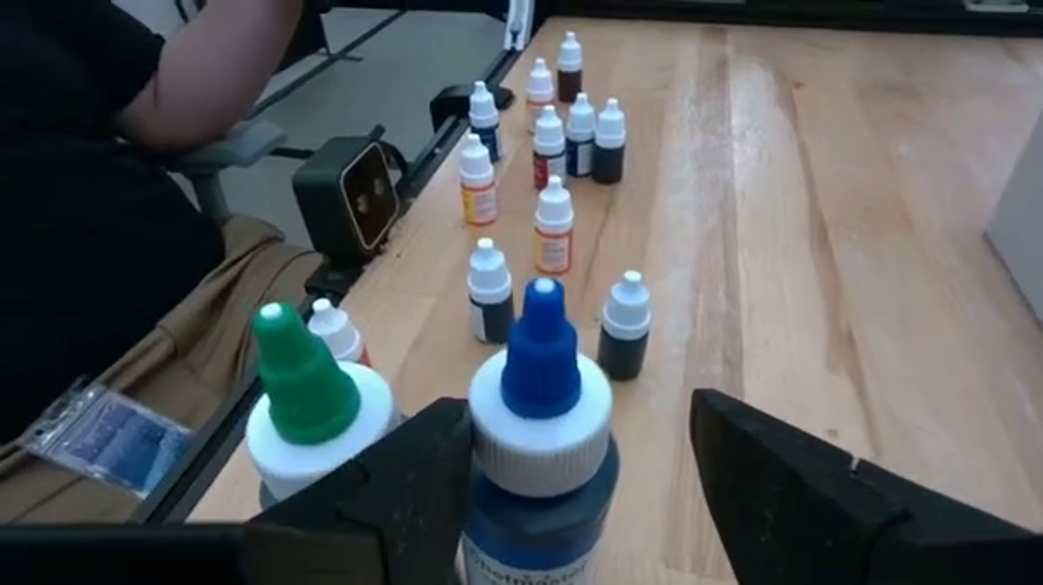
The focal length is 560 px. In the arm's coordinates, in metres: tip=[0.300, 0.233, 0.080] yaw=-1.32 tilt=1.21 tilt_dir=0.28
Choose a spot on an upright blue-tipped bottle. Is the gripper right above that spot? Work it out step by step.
Upright blue-tipped bottle: pixel (543, 440)
Going straight down, the gripper lands at: (583, 409)
Offset right in the picture ≈ -0.007 m
Offset up in the picture ≈ -0.011 m
Picture right, in the arm's axes = (cos(yaw), sin(yaw)) = (cos(-1.32), sin(-1.32)) = (0.248, -0.969)
Picture up, in the arm's axes = (-sin(yaw), cos(yaw)) = (0.969, 0.248)
Move = offset right × picture right + offset up × picture up = -0.007 × (0.248, -0.969) + (-0.011) × (0.969, 0.248) = (-0.012, 0.004) m
Target = tip + move = (0.300, 0.233) + (-0.012, 0.004) = (0.288, 0.237) m
Distance to move = √((-0.012)² + 0.004²) = 0.013 m
Lined up (within 0.02 m)? 0.013 < 0.02, so yes
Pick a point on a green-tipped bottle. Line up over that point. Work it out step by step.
Green-tipped bottle: pixel (304, 402)
Going straight down, the gripper lands at: (583, 409)
Offset right in the picture ≈ -0.047 m
Offset up in the picture ≈ -0.009 m
Picture right, in the arm's axes = (cos(yaw), sin(yaw)) = (cos(-1.32), sin(-1.32)) = (0.248, -0.969)
Picture up, in the arm's axes = (-sin(yaw), cos(yaw)) = (0.969, 0.248)
Move = offset right × picture right + offset up × picture up = -0.047 × (0.248, -0.969) + (-0.009) × (0.969, 0.248) = (-0.020, 0.043) m
Target = tip + move = (0.300, 0.233) + (-0.020, 0.043) = (0.280, 0.276) m
Distance to move = √((-0.020)² + 0.043²) = 0.047 m
Lined up already (within 0.02 m)? 0.047 ≥ 0.02, so no
